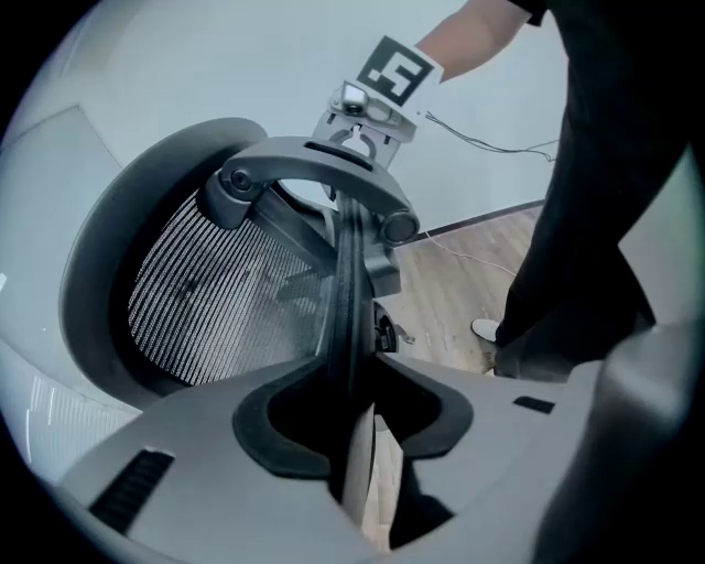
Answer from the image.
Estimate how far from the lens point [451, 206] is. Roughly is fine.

112 cm

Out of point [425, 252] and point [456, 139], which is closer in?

point [456, 139]

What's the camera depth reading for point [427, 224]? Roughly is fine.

124 cm

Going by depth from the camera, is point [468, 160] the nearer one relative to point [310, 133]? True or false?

false

